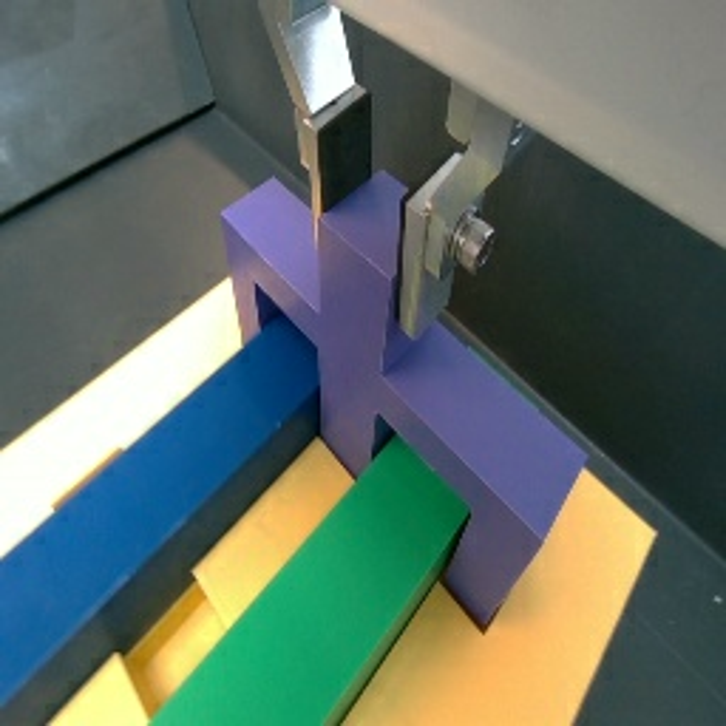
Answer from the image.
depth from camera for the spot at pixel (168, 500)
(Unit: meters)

0.167m

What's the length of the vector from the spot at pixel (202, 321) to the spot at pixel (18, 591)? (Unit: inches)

5.0in

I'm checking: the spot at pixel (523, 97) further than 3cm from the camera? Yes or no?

yes

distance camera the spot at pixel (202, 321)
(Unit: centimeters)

24.6cm

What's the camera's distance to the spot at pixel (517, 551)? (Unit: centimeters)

13.9cm

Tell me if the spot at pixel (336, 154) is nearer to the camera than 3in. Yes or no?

no

